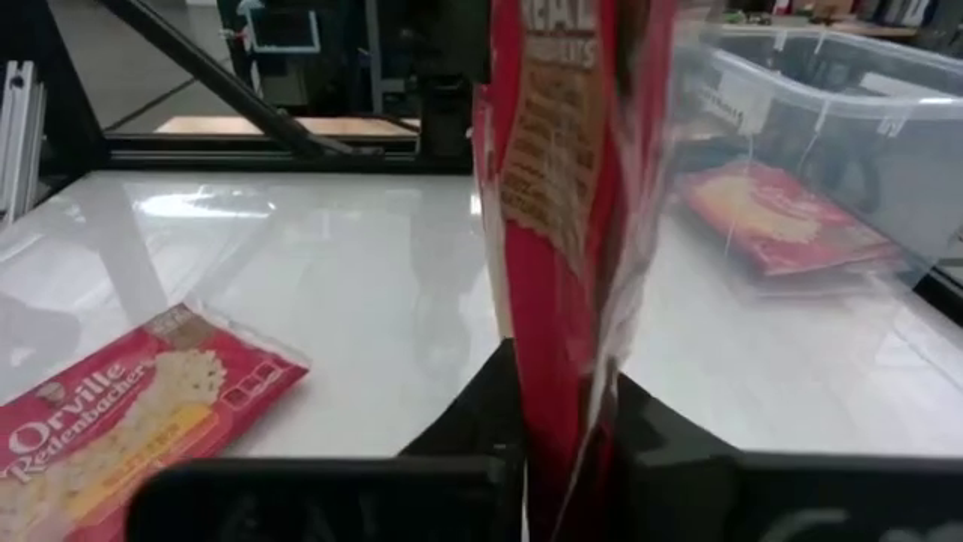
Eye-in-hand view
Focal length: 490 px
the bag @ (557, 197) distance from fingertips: 5.1 centimeters
